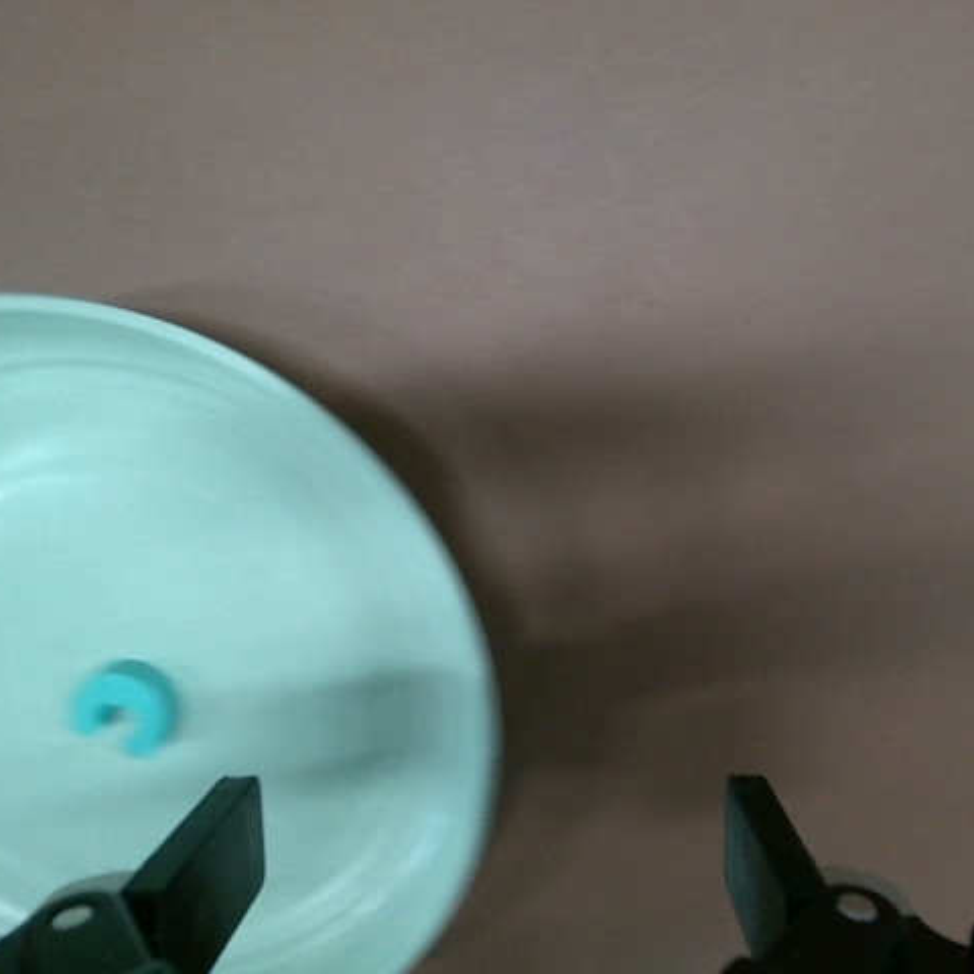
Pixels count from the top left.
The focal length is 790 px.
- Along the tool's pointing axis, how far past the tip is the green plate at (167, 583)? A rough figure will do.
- The green plate is 3 cm ahead.
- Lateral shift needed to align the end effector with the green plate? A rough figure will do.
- About 8 cm left, I think.
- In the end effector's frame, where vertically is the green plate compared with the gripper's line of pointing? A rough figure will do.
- Shift 4 cm up to line up.
